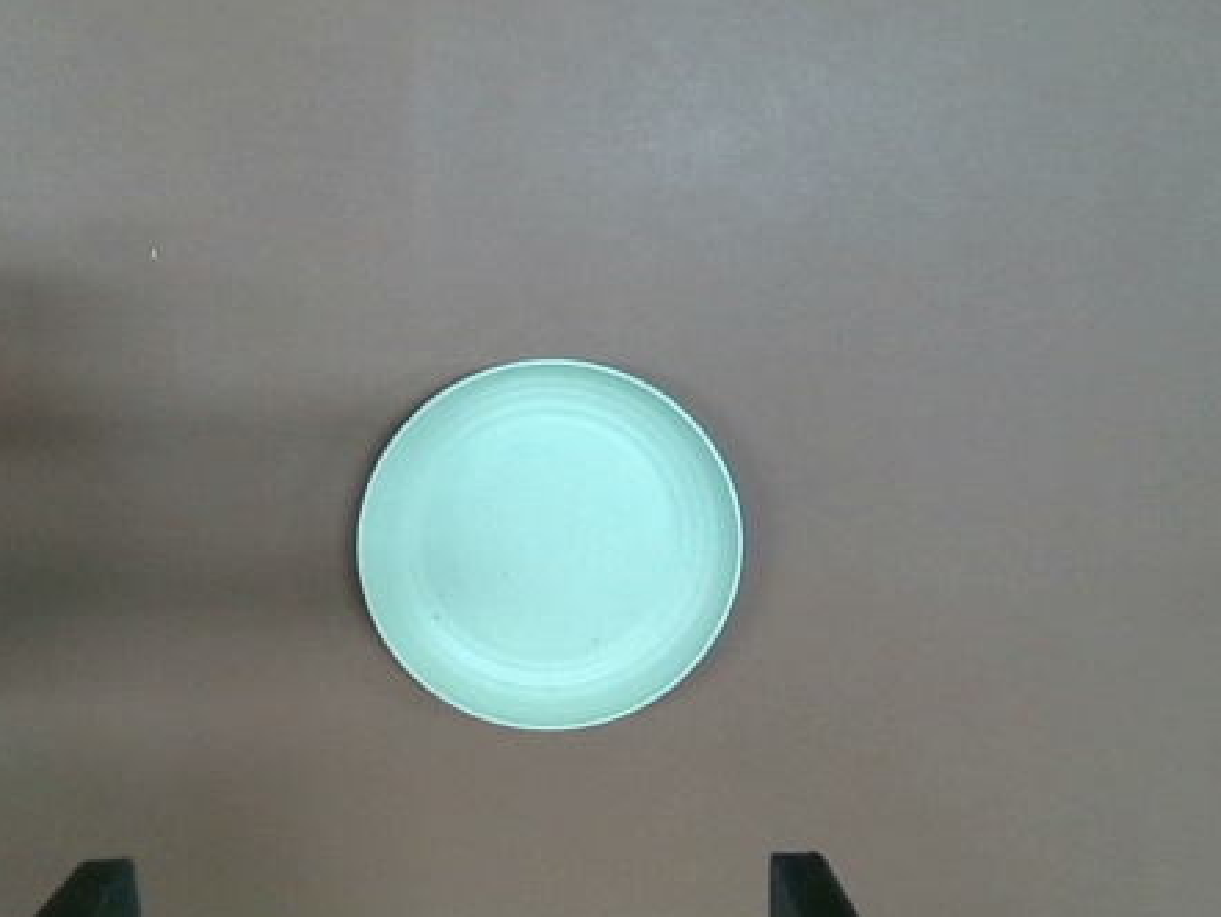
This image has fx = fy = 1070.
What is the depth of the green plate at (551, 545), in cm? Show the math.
Physical span ≈ 22.4 cm
Opposite edges: (357, 545), (741, 545)
Apparent span = 741 - 357 = 384 px
Distance from the camera = focal length * physical span / apparent span = 1070 * 22.4 / 384 = 62.4 cm
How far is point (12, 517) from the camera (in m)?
0.645
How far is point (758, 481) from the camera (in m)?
0.639
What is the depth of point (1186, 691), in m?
0.668
